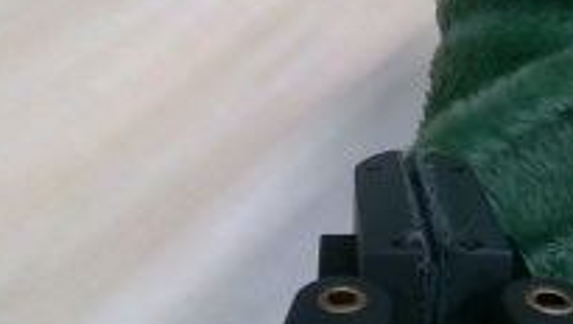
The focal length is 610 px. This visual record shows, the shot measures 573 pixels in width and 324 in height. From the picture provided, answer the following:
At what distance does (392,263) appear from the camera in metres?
0.078

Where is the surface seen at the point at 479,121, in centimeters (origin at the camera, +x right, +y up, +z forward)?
(3.6, 0.7, 10.9)

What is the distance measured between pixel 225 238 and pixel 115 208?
0.034m

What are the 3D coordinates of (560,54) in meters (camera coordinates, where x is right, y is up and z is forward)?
(0.050, 0.020, 0.105)

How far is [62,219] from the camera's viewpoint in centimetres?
18.4

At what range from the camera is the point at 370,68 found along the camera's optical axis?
0.205m

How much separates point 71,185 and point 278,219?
64mm

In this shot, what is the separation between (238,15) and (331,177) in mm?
76

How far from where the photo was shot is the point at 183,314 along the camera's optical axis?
165 mm

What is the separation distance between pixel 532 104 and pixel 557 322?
0.165ft

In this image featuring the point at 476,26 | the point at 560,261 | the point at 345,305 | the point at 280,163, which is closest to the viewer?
the point at 345,305

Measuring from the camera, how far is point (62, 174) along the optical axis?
192 mm

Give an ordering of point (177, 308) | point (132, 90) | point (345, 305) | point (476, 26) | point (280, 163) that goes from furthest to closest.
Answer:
1. point (132, 90)
2. point (280, 163)
3. point (177, 308)
4. point (476, 26)
5. point (345, 305)

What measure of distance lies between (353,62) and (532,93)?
0.108 m

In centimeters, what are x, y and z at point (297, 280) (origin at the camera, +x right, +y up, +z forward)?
(0.3, -3.3, 16.7)

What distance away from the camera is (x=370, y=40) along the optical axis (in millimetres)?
211

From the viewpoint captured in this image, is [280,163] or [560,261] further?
[280,163]

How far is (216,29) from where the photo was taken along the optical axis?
0.722 ft

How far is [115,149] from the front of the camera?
196 millimetres

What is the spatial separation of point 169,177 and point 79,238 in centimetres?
3.0

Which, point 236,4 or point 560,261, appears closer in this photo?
point 560,261

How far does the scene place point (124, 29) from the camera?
0.733 ft

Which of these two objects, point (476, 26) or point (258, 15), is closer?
point (476, 26)
